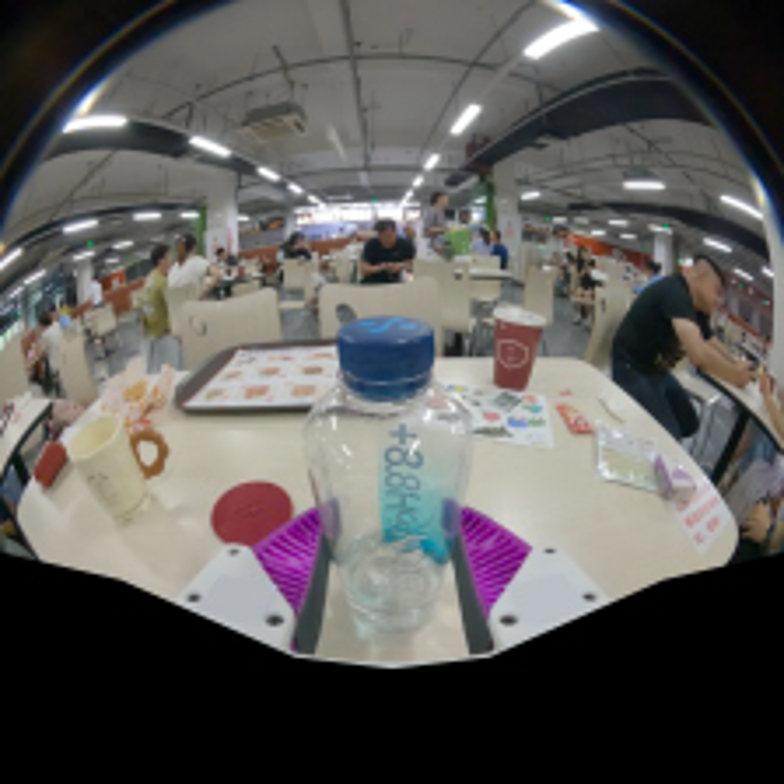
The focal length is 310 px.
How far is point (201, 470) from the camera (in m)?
0.316
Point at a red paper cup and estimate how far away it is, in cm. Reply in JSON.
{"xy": [519, 334], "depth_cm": 44.2}
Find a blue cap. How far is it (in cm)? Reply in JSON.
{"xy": [383, 358], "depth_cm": 7.9}
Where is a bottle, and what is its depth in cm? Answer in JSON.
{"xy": [386, 449], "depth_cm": 8.1}
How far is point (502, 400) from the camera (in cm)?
46.4
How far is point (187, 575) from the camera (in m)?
0.186
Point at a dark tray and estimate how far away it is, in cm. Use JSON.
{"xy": [211, 369], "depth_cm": 55.9}
